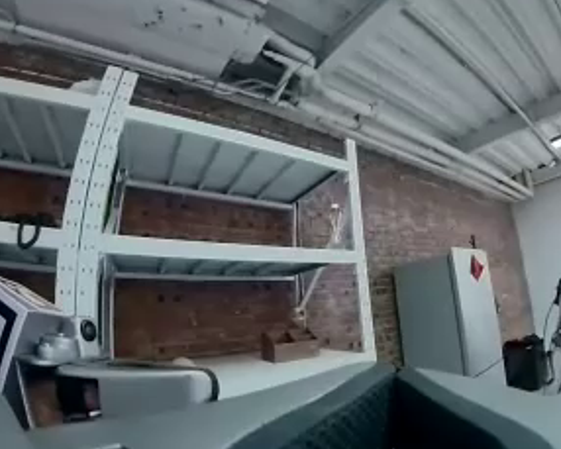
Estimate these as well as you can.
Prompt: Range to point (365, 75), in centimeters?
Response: 203.9 centimeters

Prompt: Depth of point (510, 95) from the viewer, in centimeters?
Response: 192.8 centimeters

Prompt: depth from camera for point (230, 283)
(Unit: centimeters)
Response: 161.8 centimeters

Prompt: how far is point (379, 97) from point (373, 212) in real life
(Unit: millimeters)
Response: 986 millimeters

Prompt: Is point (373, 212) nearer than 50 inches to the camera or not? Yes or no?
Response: No

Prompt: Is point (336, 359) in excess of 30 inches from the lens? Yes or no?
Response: Yes

